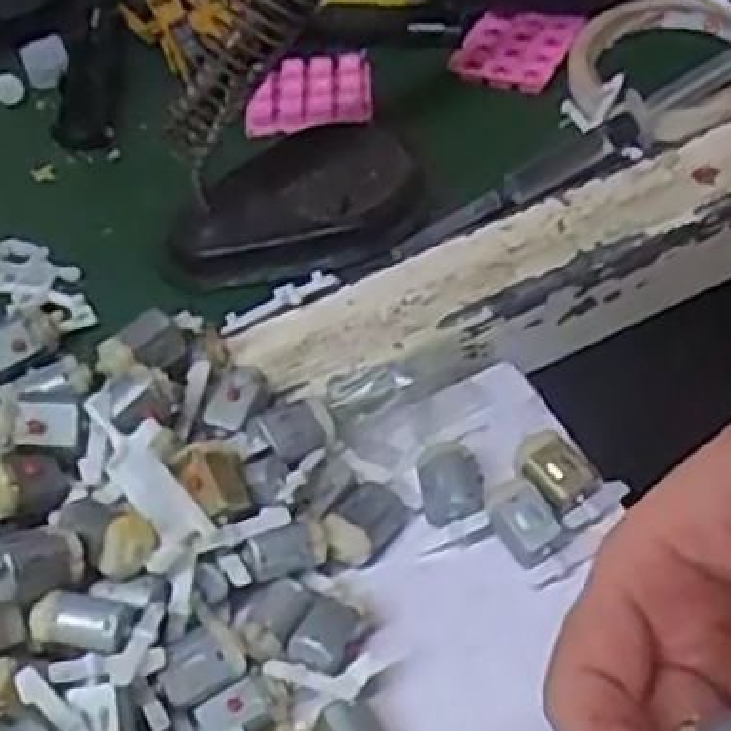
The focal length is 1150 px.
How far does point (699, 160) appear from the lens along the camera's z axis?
480mm

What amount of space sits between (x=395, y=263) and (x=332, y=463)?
0.348 ft

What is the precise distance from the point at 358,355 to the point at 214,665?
135 mm

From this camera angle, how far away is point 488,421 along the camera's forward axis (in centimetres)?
42.2

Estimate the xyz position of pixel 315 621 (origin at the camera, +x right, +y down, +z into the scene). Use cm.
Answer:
(-1.5, 7.9, 35.1)

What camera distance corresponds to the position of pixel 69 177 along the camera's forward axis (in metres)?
0.547

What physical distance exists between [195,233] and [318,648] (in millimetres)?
201

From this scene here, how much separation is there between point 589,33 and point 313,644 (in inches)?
13.65

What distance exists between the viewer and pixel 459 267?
455mm

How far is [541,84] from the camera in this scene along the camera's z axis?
53.9 centimetres

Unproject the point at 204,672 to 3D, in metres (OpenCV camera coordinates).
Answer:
(-0.048, 0.092, 0.344)

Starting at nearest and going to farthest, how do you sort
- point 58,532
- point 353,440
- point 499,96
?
point 58,532 < point 353,440 < point 499,96

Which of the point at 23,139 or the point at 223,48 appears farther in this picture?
the point at 23,139

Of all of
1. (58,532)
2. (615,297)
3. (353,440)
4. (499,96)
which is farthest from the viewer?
(499,96)

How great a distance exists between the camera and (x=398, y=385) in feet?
1.400

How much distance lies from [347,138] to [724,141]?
0.167m

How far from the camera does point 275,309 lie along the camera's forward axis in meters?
0.457

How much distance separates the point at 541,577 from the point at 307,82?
29.2 centimetres

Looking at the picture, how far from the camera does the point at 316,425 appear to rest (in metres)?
0.392

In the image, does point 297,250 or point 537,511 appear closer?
point 537,511

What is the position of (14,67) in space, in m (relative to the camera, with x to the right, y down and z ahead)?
(-0.174, -0.148, 0.595)

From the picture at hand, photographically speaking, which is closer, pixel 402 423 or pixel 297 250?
pixel 402 423

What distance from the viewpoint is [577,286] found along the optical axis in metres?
0.452
